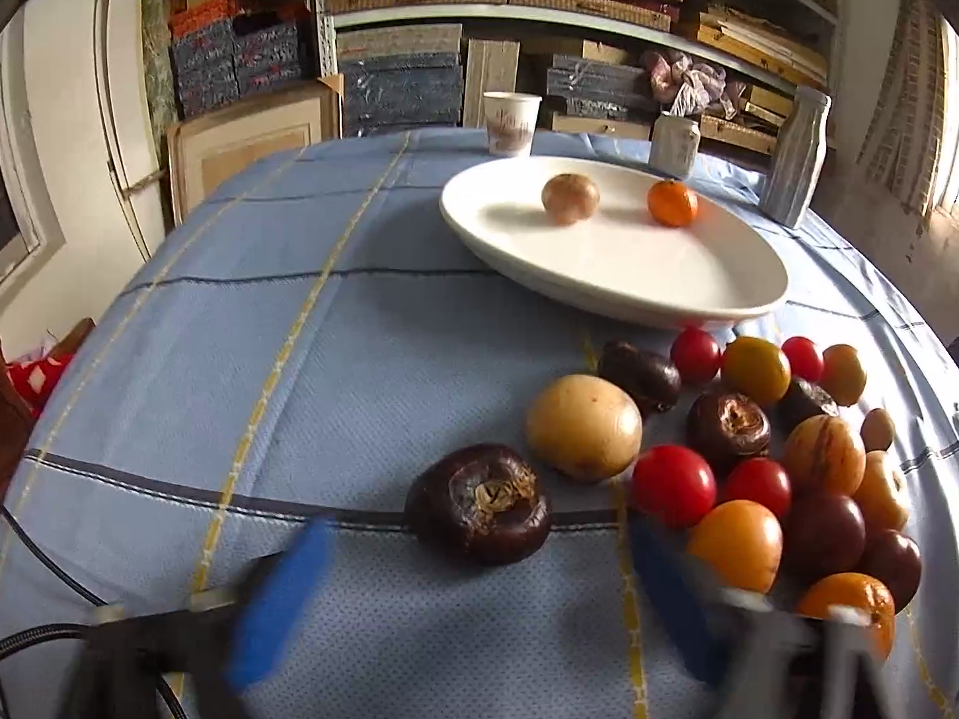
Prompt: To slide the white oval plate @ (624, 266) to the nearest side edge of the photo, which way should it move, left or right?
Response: Right

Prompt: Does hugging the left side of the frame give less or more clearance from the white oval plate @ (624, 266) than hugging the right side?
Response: More

